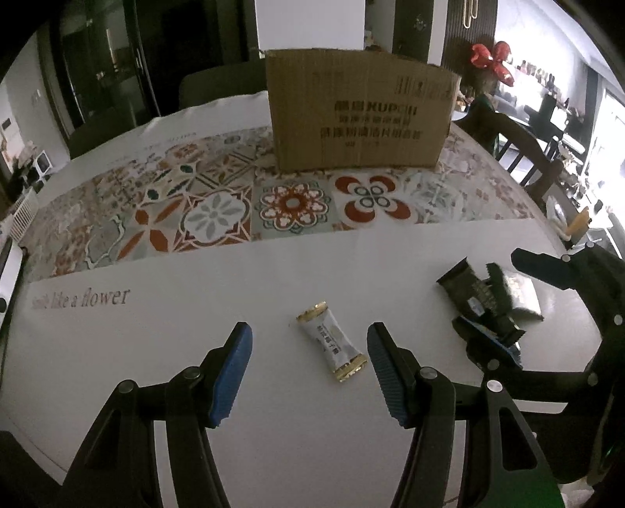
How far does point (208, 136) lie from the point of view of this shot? 38.9 centimeters
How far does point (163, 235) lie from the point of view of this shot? 24.0 centimeters
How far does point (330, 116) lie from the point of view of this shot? 22.8 centimeters
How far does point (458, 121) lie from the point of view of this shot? 53.7 centimeters
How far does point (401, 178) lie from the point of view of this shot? 28.8 centimeters
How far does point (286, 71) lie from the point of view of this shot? 17.8 centimeters
